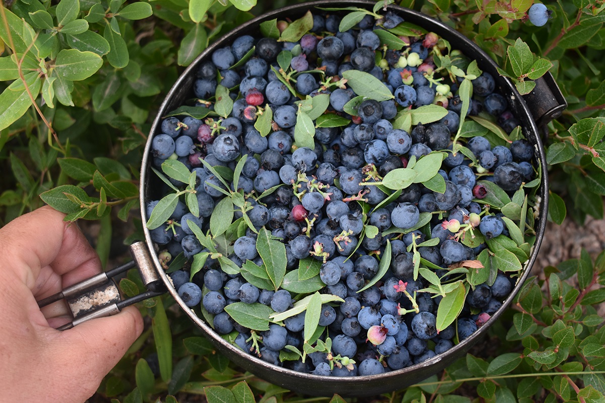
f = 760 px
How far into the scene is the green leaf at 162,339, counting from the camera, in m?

0.302 m

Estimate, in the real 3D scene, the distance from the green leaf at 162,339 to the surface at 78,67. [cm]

11.2 cm

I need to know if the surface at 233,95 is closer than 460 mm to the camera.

Yes

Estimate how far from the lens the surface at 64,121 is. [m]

0.321 m

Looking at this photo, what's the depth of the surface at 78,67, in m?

0.255 m

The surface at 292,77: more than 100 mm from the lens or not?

Yes

